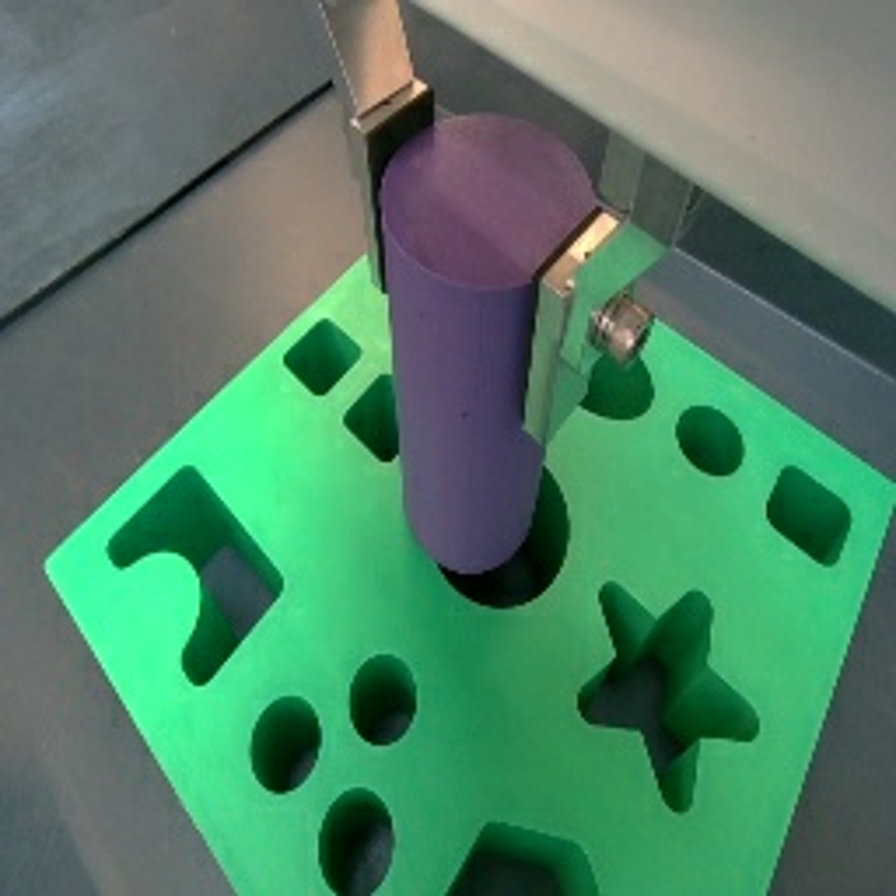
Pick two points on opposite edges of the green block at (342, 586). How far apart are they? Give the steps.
Actual span ~ 26.4 cm
Endpoints: (76, 534), (835, 684)
Span in the image = sqrt((835 - 76)**2 + (684 - 534)**2) = 774 px
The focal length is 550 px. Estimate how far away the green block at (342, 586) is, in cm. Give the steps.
Depth = focal length * actual span / span in the image = 550 * 26.4 / 774 = 18.8 cm
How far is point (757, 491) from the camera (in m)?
0.206
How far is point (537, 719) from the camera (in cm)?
16.9
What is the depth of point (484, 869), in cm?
19.2
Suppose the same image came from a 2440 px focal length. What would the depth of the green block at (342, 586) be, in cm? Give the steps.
Depth = focal length * actual span / span in the image = 2440 * 26.4 / 774 = 83.2 cm
